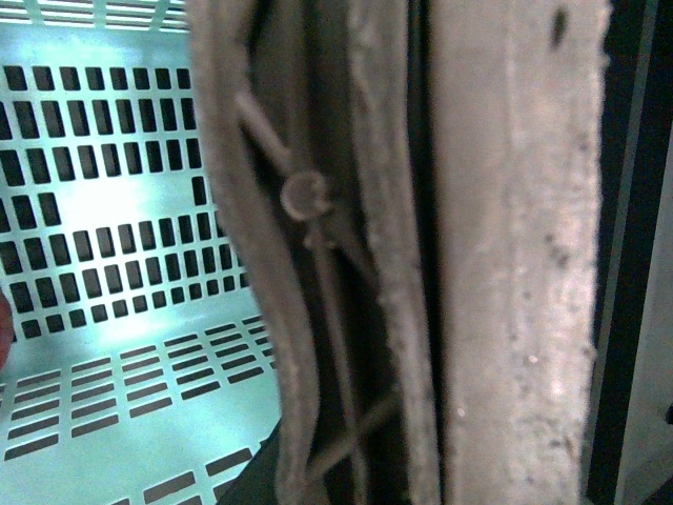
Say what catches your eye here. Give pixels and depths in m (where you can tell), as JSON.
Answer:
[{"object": "basket floor", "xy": [104, 210], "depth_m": 0.275}, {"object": "handle", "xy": [504, 263]}]

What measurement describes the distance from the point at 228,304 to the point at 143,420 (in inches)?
4.29

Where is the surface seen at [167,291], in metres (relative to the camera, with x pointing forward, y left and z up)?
(0.306, 0.123, -0.025)

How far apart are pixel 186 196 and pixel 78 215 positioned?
0.226ft

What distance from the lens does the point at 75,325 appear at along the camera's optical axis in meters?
0.279

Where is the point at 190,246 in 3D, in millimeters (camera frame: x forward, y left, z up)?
(308, 107, 8)

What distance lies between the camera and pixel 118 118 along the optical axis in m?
0.268

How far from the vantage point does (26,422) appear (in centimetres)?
23.8

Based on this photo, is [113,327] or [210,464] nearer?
[210,464]

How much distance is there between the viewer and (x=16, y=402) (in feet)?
0.824

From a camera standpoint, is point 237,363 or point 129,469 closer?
point 129,469

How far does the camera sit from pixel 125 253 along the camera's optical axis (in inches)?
11.31

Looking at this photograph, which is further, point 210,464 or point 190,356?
point 190,356

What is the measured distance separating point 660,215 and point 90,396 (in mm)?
722

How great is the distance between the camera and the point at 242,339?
0.316 meters

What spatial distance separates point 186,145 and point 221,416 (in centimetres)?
18.1

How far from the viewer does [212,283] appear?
12.79 inches

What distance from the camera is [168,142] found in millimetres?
286
